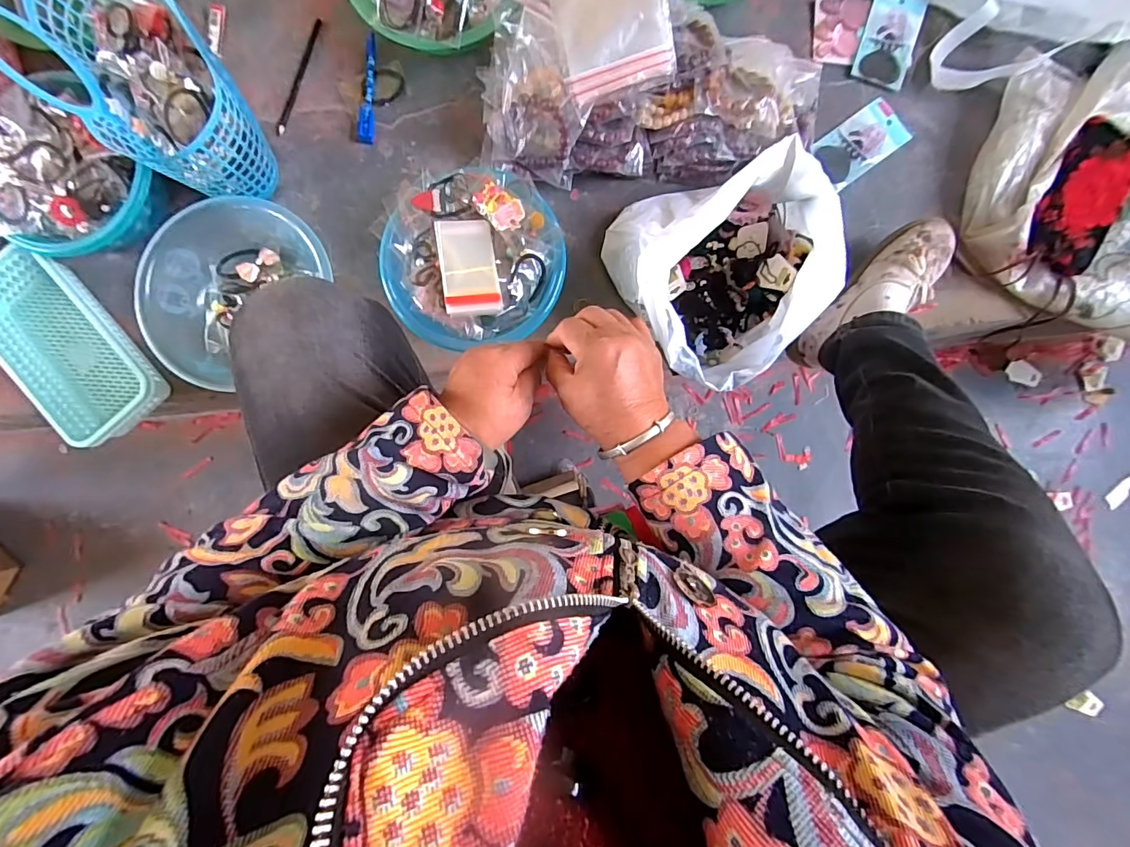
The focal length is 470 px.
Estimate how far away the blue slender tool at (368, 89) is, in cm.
65.2
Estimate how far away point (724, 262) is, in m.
0.520
